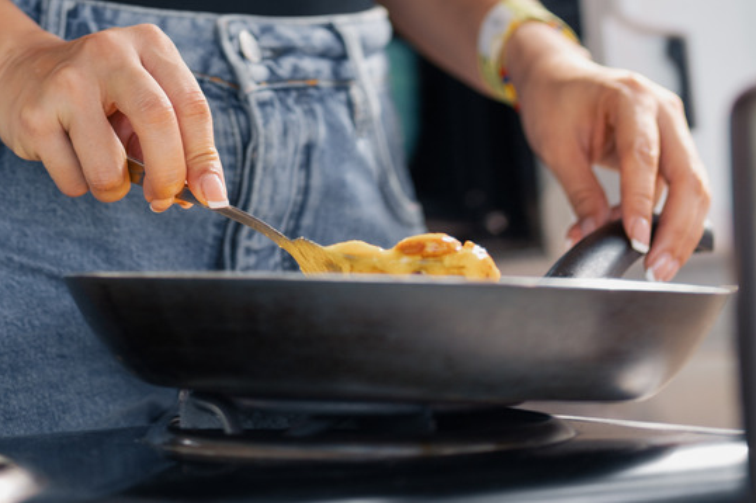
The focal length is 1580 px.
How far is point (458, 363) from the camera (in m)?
0.542
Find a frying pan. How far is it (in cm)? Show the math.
Location: (403, 329)
Opposite edges: (94, 329), (707, 329)
Apparent size = 707 - 94 = 613 px
Physical size ≈ 21.1 cm
Distance = focal length * physical size / apparent size = 1580 * 21.1 / 613 = 54.4 cm
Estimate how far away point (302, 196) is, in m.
0.843
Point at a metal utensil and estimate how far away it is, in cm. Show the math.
Location: (253, 222)
Opposite edges: (127, 163), (343, 270)
Apparent size = sqrt((343 - 127)^2 + (270 - 163)^2) = 241 px
Physical size ≈ 10.9 cm
Distance = focal length * physical size / apparent size = 1580 * 10.9 / 241 = 71.5 cm
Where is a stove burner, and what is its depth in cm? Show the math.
Location: (347, 432)
Opposite edges: (153, 432), (571, 432)
Apparent size = 571 - 153 = 418 px
Physical size ≈ 15.0 cm
Distance = focal length * physical size / apparent size = 1580 * 15.0 / 418 = 56.7 cm
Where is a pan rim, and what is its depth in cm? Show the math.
Location: (419, 281)
Opposite edges: (65, 276), (734, 287)
Apparent size = sqrt((734 - 65)^2 + (287 - 276)^2) = 669 px
Physical size ≈ 22.8 cm
Distance = focal length * physical size / apparent size = 1580 * 22.8 / 669 = 53.8 cm
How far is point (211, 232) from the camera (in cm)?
82.9
